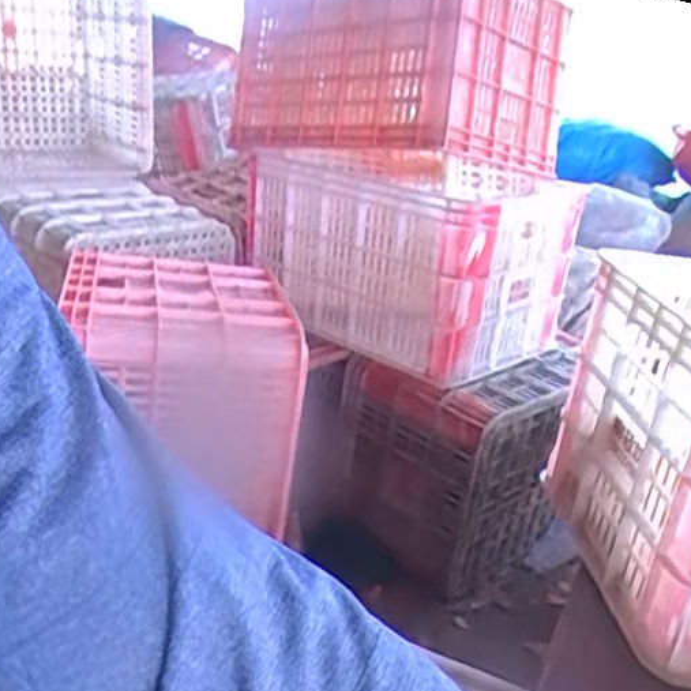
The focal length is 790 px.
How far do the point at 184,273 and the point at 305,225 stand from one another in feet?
0.971

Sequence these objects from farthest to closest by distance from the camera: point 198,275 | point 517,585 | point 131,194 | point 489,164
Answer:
point 131,194 > point 517,585 > point 489,164 > point 198,275

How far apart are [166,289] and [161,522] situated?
811 millimetres

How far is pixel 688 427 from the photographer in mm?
668

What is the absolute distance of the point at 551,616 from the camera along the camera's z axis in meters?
1.276

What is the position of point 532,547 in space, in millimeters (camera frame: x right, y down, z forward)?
(345, 373, 1454)

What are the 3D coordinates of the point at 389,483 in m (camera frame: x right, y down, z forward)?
(0.073, 0.231, 1.321)

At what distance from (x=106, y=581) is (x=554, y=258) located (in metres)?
1.181

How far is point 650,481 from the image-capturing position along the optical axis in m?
0.717

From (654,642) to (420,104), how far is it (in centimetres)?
76.8

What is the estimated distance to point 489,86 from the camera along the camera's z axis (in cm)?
115.4

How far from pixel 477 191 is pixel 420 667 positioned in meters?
1.009

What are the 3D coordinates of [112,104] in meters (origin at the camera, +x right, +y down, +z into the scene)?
(-0.475, -0.492, 1.617)

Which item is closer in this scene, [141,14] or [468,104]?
[468,104]

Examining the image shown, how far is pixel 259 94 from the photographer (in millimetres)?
1363

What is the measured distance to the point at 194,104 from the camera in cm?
180.1

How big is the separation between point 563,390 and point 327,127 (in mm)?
573

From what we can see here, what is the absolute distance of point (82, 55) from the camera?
5.451 ft

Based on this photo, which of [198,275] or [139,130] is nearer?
[198,275]

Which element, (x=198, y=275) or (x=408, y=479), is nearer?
(x=198, y=275)

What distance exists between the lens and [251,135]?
1.382 m

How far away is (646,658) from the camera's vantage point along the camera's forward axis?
695mm

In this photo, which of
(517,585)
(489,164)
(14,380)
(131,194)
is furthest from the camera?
(131,194)
